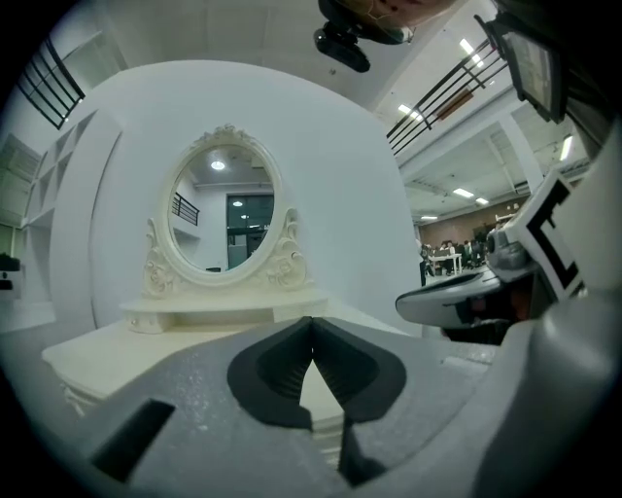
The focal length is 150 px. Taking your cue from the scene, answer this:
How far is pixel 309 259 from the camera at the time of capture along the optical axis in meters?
0.58

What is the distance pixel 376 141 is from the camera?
809 mm

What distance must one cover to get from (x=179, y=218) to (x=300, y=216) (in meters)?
0.51

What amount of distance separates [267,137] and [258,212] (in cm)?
38.5

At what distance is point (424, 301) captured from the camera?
0.11 meters

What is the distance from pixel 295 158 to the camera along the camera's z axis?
0.62m

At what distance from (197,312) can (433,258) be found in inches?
220.85

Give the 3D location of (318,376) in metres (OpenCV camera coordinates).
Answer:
(0.012, 0.228, 0.209)

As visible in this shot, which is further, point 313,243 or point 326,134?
point 326,134

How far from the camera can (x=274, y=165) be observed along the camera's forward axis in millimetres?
565

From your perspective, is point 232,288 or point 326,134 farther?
point 326,134

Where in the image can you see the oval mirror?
[221, 206]

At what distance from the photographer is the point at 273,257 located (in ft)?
1.72

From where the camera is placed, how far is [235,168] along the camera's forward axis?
56.3 cm

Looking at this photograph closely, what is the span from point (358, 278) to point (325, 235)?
0.24 meters

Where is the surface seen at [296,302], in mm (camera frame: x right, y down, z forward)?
(-42, 163, 415)

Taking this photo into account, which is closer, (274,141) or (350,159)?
(274,141)

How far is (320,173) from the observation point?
64.6cm
